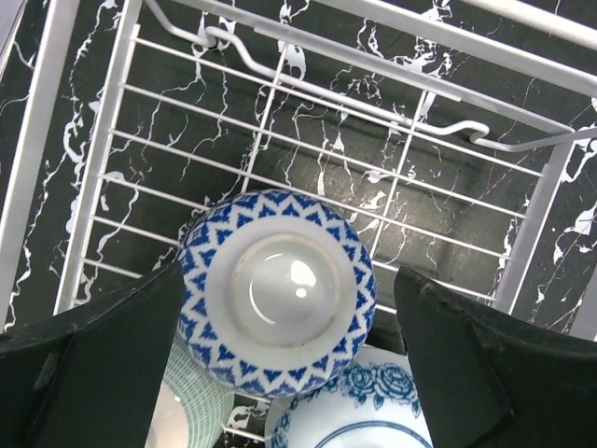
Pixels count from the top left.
Panning which way, left or right, would carry the dish rack near (35, 123) out of view before it ever reaches the centre?
=> right
With the camera turning leftward, would whatever is at the centre of the current view leave the shot later or earlier than the dish rack near (35, 123)?
=> earlier
